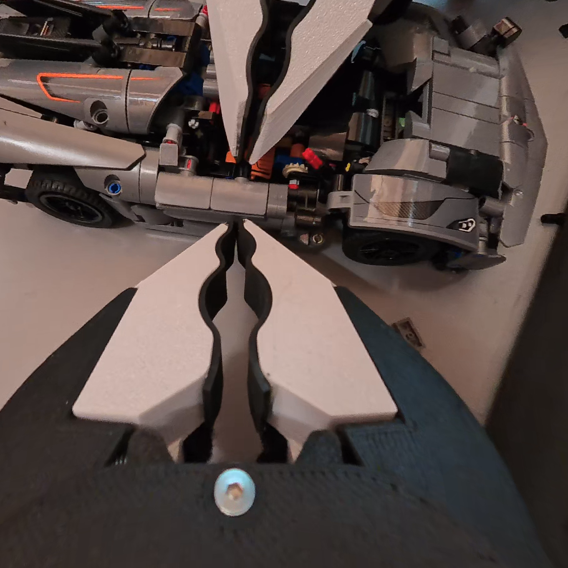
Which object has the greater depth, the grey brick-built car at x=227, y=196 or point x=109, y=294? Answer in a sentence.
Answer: Depth comparison of the grey brick-built car at x=227, y=196 and point x=109, y=294: the farther is point x=109, y=294.
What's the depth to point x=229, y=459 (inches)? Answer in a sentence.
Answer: The estimated depth of point x=229, y=459 from the camera is 6.4 inches.
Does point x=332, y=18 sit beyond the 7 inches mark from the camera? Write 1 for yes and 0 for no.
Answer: 0
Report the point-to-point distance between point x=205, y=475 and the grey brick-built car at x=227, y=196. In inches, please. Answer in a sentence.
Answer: From point x=205, y=475 to the grey brick-built car at x=227, y=196 it is 4.3 inches.
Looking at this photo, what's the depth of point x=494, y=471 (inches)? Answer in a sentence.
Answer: The distance between the camera and point x=494, y=471 comes out to 2.5 inches.
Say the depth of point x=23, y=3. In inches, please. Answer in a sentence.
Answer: Looking through the camera, point x=23, y=3 is about 5.0 inches away.
